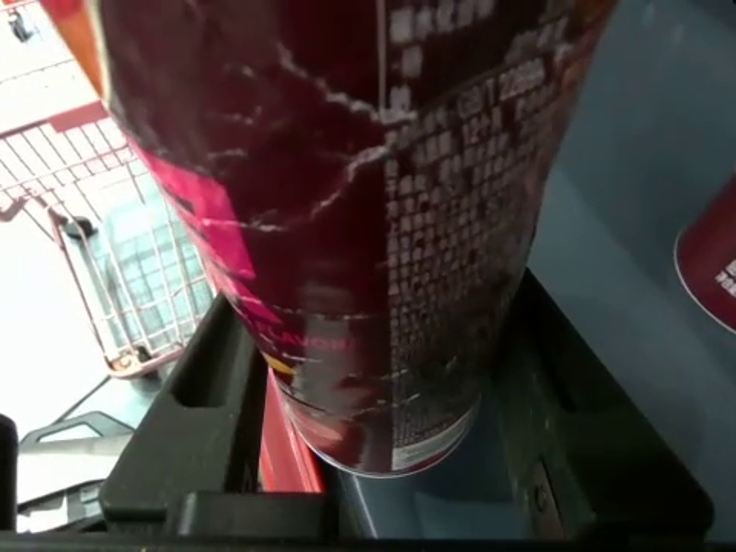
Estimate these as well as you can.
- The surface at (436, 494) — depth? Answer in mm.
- 154 mm, roughly.
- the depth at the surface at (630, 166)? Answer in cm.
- About 24.1 cm.
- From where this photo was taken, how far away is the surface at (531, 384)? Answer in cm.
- It's about 9.2 cm away.
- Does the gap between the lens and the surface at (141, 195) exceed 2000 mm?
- No
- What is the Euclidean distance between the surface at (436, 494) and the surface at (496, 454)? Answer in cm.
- Approximately 2.3 cm.
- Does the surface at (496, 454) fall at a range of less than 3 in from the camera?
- No
